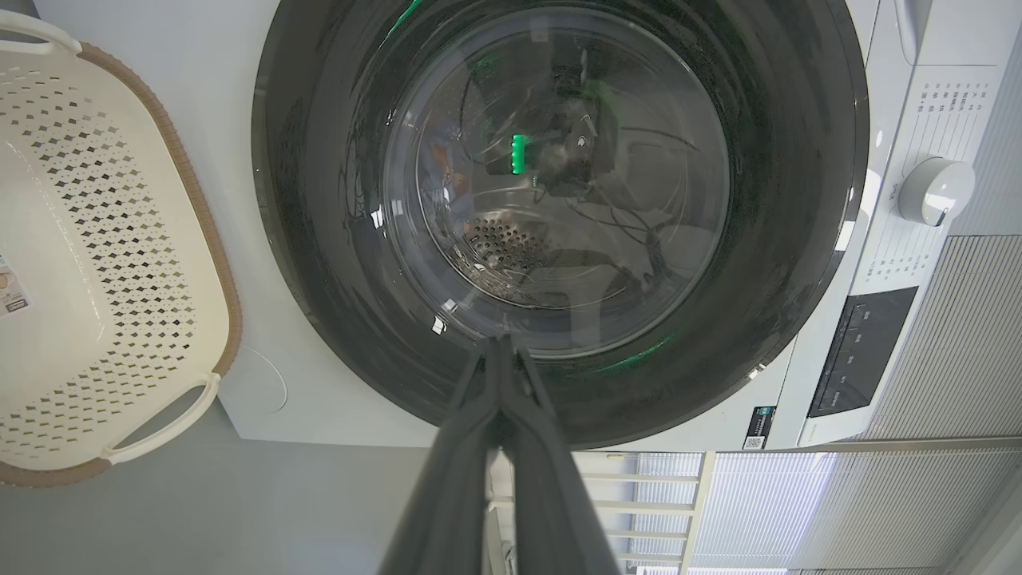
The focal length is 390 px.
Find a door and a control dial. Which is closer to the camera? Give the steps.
Door: at (320, 240), depth ≈ 33.7 cm
Control dial: at (933, 190), depth ≈ 28.5 cm
Depths: 28.5 < 33.7
Closer to the camera: control dial
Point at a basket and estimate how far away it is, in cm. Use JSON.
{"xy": [120, 240], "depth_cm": 36.8}
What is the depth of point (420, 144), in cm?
34.4
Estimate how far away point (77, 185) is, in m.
0.344
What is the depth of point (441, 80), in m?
0.317
